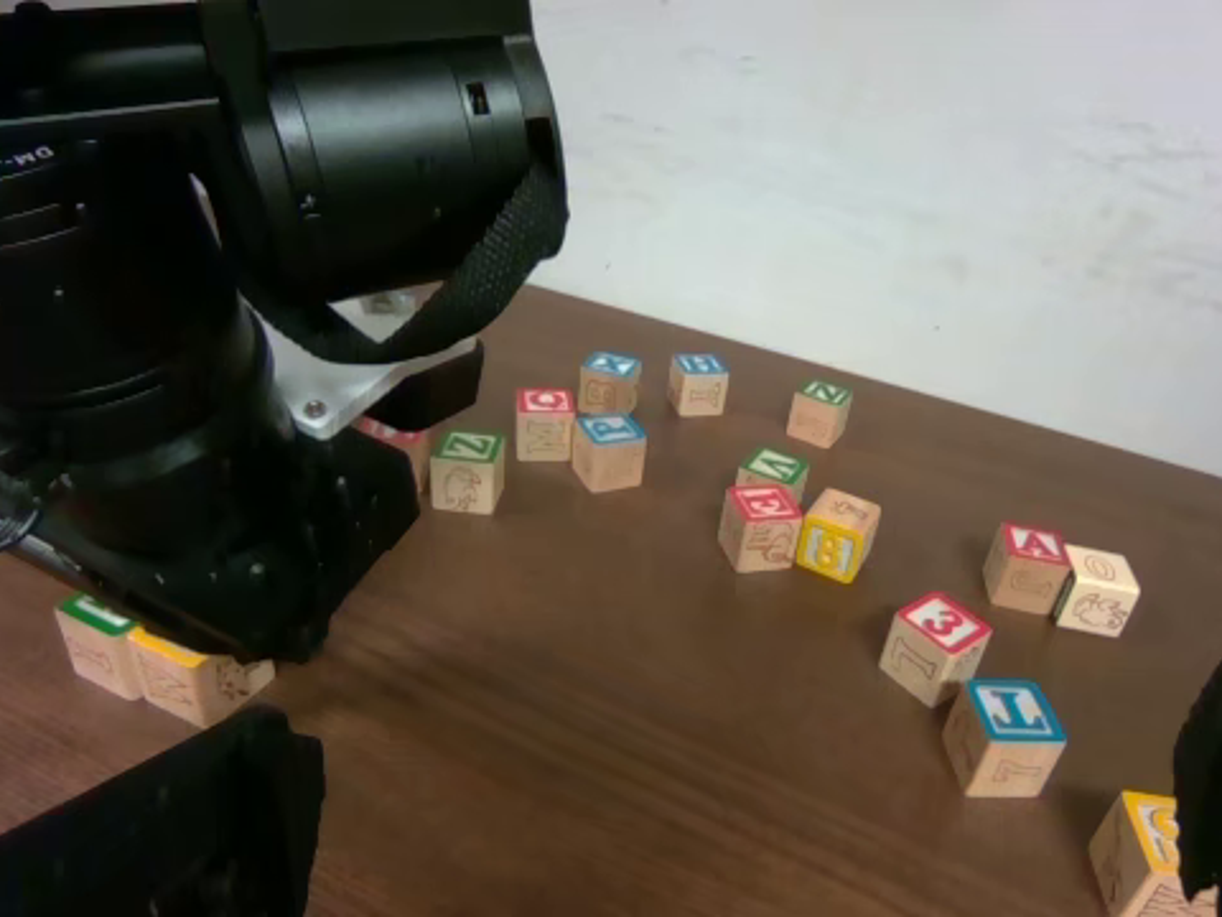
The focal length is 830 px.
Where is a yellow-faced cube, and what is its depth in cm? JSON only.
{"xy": [843, 520], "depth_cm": 40.0}
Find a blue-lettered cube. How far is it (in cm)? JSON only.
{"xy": [609, 444], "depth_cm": 43.5}
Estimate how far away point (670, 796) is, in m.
0.289
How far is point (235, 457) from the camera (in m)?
0.189
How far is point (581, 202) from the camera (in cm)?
65.5
